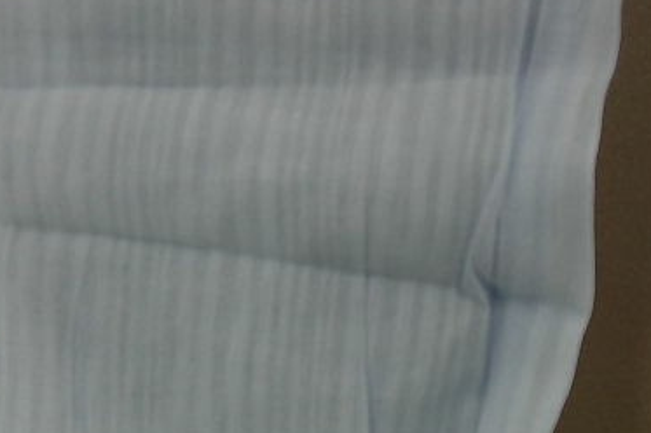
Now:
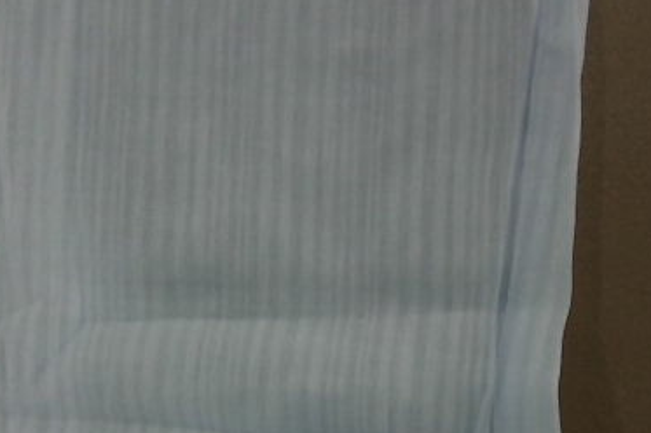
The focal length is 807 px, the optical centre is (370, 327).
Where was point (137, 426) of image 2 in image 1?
[30, 230]
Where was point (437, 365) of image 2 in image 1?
[434, 149]
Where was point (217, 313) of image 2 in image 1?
[139, 76]
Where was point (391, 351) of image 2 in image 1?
[374, 130]
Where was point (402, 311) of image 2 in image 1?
[389, 76]
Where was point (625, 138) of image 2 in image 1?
out of view
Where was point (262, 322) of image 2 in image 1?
[200, 88]
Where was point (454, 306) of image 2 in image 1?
[459, 69]
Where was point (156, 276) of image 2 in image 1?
[57, 24]
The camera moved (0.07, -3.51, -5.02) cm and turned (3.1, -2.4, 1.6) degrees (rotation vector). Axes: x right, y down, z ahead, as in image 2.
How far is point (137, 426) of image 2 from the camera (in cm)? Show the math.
Match in image 1: (30, 230)
Lens distortion: small
Corrected for the turn = (30, 230) rotated by (-3.1, 2.4, -1.6) degrees = (69, 284)
Parallax in y = 284 - 426 = -142 px
Pixels from centre = 284 - 327 = -43 px
Depth = (focal length · move down - pixels from centre · move ahead) / parallax = (807 · (-3.51) - (-43) · (-5.02)) / (-142) = (-2832.57 - 215.86) / (-142) = -3048.43 / (-142) = 21.5 cm
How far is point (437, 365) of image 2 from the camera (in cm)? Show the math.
Match in image 1: (434, 149)
Lens distortion: small
Corrected for the turn = (434, 149) rotated by (-3.1, 2.4, -1.6) degrees = (463, 191)
Parallax in y = 191 - 365 = -174 px
Pixels from centre = 191 - 327 = -136 px
Depth = (focal length · move down - pixels from centre · move ahead) / parallax = (807 · (-3.51) - (-136) · (-5.02)) / (-174) = (-2832.57 - 682.72) / (-174) = -3515.29 / (-174) = 20.2 cm
